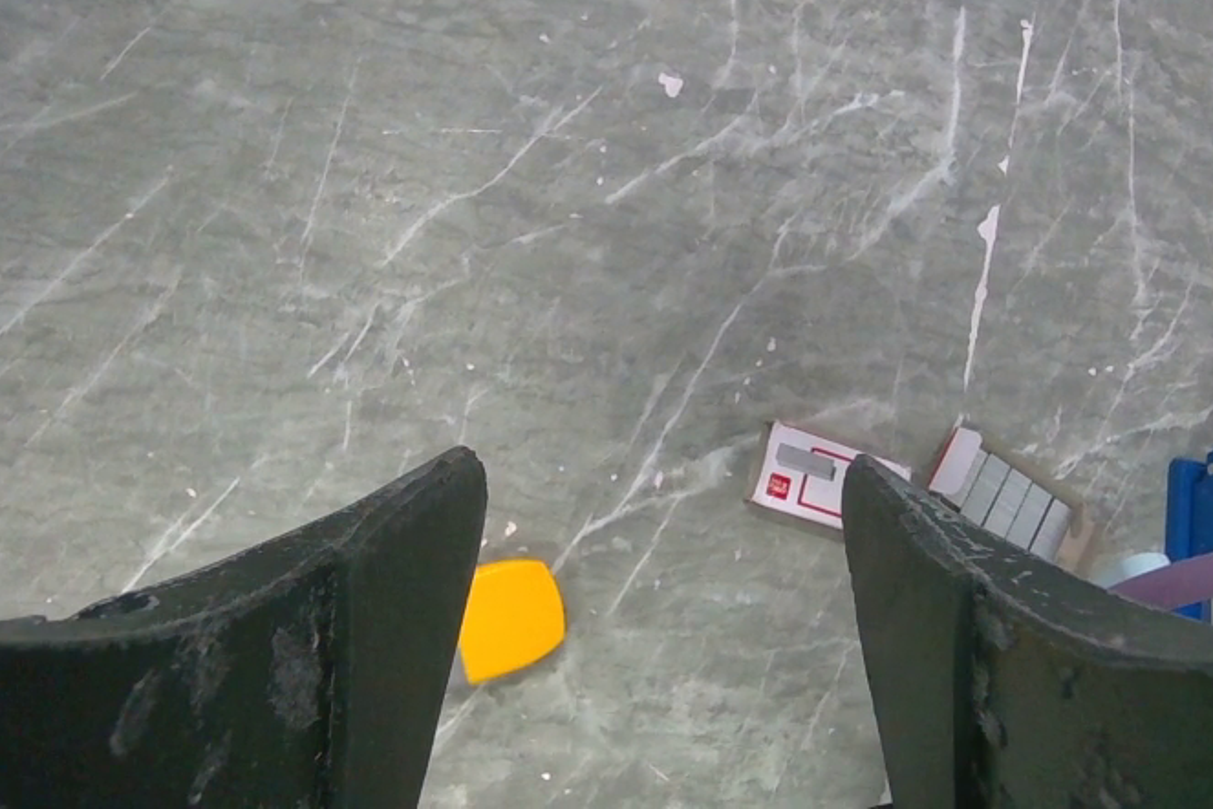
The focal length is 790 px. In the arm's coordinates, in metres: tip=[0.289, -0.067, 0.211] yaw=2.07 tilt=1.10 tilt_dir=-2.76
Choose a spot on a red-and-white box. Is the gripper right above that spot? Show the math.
Red-and-white box: pixel (800, 480)
Going straight down, the gripper lands at: (574, 506)
Offset right in the picture ≈ 0.098 m
Offset up in the picture ≈ 0.012 m
Picture right, in the arm's axes = (cos(yaw), sin(yaw)) = (cos(2.07), sin(2.07)) = (-0.479, 0.878)
Picture up, in the arm's axes = (-sin(yaw), cos(yaw)) = (-0.878, -0.479)
Move = offset right × picture right + offset up × picture up = 0.098 × (-0.479, 0.878) + 0.012 × (-0.878, -0.479) = (-0.057, 0.080) m
New position = tip + move = (0.289, -0.067) + (-0.057, 0.080) = (0.232, 0.013) m
Length of the move = √((-0.057)² + 0.080²) = 0.098 m
Lined up (within 0.02 m)? 0.098 ≥ 0.02, so no
